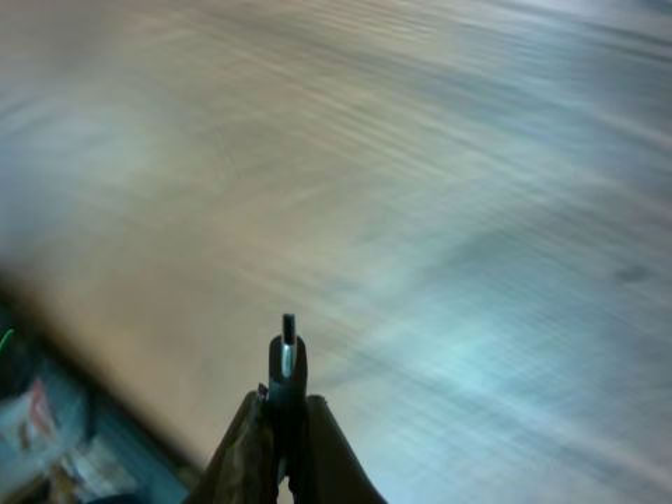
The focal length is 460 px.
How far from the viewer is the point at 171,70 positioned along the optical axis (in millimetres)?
201

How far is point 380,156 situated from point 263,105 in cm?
5.5

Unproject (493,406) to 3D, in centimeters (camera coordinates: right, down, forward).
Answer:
(5.9, 5.8, 17.6)

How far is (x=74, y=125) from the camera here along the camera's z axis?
10.11 inches

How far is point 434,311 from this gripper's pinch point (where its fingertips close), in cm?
9.3

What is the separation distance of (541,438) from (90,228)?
27.7 cm

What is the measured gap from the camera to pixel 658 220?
128mm

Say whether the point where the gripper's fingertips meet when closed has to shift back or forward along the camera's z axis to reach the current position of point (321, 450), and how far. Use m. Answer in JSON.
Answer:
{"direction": "back", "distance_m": 0.027}

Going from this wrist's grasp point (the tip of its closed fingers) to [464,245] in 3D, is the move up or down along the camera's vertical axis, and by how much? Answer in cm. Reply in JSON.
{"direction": "up", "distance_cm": 3.7}

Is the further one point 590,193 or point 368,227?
point 368,227

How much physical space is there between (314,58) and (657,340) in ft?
0.46

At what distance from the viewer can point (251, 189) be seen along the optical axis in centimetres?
20.1

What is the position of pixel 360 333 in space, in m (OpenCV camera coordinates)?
(0.010, 0.035, 0.197)

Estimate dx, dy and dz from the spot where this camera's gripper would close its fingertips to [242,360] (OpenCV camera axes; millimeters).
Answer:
(-44, 26, 154)

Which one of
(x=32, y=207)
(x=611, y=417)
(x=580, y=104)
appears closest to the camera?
(x=580, y=104)

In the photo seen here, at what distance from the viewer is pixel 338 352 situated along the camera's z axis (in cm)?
20.8

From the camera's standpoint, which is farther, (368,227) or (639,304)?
(368,227)

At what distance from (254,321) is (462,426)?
0.11 m

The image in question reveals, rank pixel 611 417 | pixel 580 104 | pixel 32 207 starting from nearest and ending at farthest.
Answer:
pixel 580 104 < pixel 611 417 < pixel 32 207

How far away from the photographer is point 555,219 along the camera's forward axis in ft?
0.47

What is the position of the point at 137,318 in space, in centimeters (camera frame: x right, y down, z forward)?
(-13.3, 4.5, 29.5)

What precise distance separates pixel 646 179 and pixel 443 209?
0.06 metres

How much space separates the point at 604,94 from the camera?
124 mm

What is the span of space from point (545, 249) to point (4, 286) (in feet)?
1.51

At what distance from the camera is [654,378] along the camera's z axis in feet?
0.47

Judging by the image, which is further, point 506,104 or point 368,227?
point 368,227

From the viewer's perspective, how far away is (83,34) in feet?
0.74
